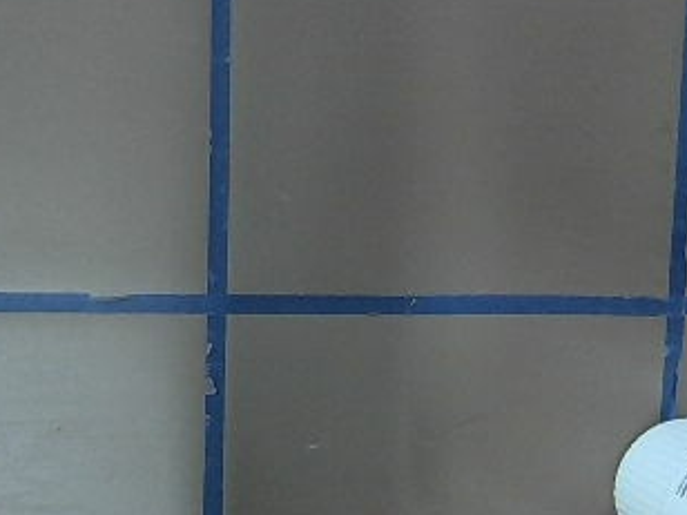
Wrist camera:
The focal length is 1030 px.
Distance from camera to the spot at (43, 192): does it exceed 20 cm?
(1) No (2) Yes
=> 2
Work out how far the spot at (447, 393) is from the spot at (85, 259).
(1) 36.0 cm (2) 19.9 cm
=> 2
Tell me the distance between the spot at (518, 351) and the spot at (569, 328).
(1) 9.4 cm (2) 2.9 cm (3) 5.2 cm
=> 2
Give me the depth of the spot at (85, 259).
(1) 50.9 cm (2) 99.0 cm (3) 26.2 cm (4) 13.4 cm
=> 1
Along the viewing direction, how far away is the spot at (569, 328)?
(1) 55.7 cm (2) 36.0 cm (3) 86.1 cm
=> 1
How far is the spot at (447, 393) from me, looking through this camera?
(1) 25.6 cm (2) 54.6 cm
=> 2
